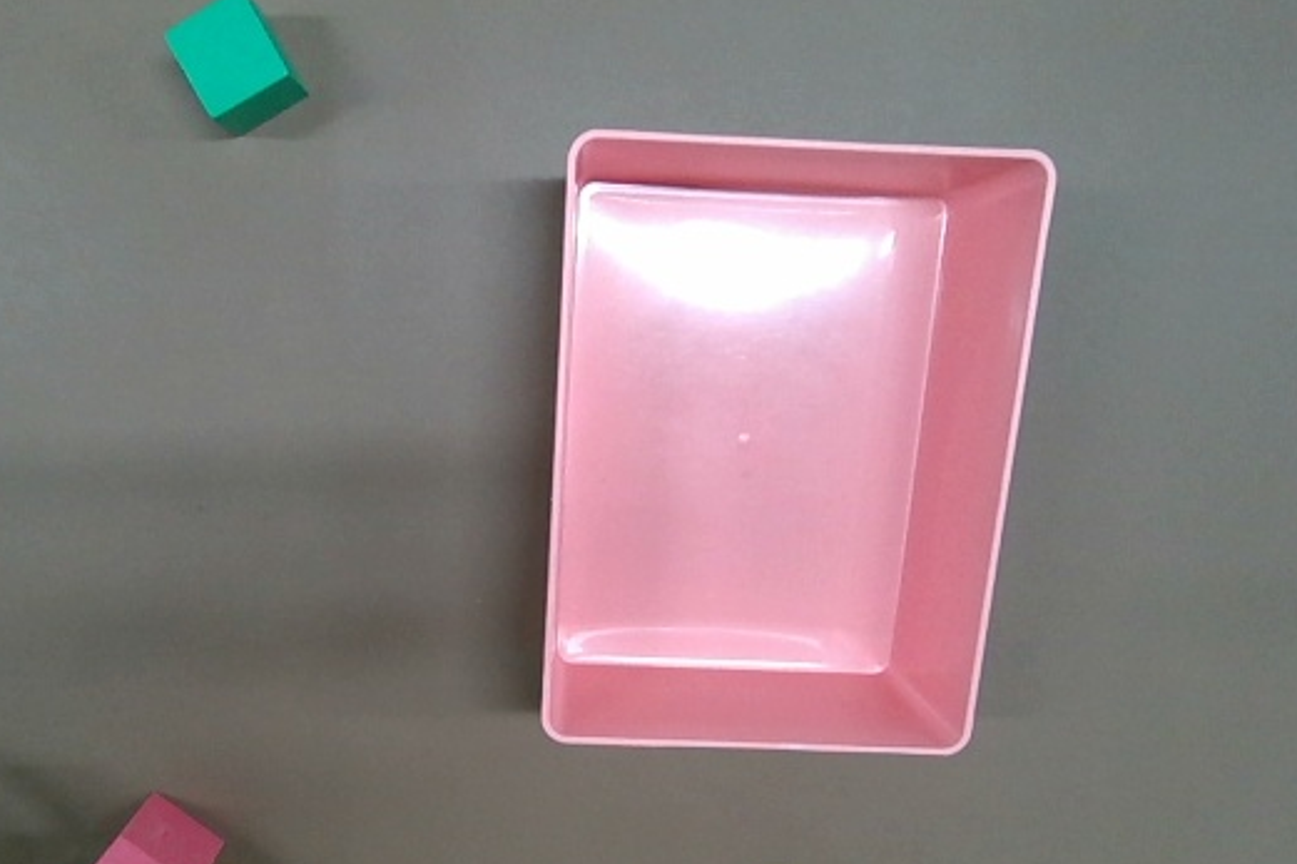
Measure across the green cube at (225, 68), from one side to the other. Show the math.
True span ≈ 5.1 cm
Edges: (192, 88), (276, 39)
Apparent span = sqrt((276 - 192)^2 + (88 - 39)^2) = 97 px
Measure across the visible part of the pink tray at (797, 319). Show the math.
True span ≈ 25.4 cm
Edges: (558, 434), (1008, 456)
Apparent span = sqrt((1008 - 558)^2 + (456 - 434)^2) = 451 px
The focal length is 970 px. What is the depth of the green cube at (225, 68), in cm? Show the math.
Distance = focal length * true span / apparent span = 970 * 5.1 / 97 = 51.0 cm
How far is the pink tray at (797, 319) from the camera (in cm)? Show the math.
Distance = focal length * true span / apparent span = 970 * 25.4 / 451 = 54.6 cm
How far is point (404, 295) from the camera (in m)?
0.58
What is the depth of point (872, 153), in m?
0.47
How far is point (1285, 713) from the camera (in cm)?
64.1
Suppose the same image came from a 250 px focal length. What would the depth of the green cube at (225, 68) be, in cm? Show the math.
Distance = focal length * true span / apparent span = 250 * 5.1 / 97 = 13.1 cm
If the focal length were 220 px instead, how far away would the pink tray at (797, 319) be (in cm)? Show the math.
Distance = focal length * true span / apparent span = 220 * 25.4 / 451 = 12.4 cm
